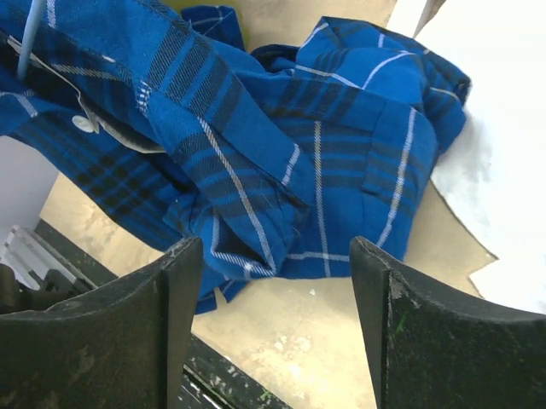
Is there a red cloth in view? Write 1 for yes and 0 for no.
0
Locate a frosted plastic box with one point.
There isn't a frosted plastic box in this view.
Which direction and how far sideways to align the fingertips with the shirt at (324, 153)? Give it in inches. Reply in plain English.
Maybe 1.1 inches to the right.
